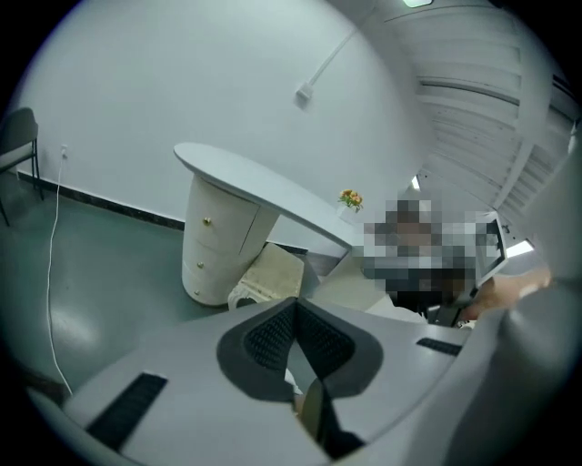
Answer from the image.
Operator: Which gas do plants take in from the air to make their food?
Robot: Carbon dioxide
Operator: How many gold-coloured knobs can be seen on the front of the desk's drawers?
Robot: There are three gold-coloured knobs.
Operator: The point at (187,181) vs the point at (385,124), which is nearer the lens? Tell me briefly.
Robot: Looks like the point at (187,181).
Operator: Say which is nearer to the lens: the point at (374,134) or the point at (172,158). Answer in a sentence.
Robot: The point at (172,158) is closer to the camera.
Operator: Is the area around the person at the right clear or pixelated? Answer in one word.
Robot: Pixelated
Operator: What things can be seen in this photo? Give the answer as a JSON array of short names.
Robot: ["desk", "drawers", "yellow flowers", "chair", "white cable", "gripper", "wall", "floor"]
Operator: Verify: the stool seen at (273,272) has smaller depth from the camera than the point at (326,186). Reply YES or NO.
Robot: YES
